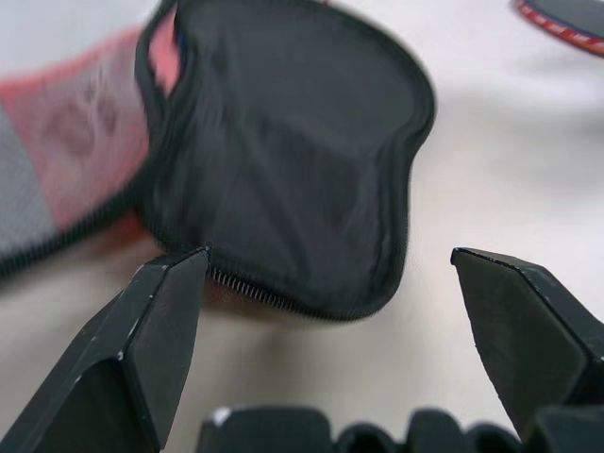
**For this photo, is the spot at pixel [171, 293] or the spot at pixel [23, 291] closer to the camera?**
the spot at pixel [171, 293]

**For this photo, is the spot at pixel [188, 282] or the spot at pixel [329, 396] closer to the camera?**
the spot at pixel [188, 282]

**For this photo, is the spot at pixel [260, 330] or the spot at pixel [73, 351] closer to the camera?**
the spot at pixel [73, 351]

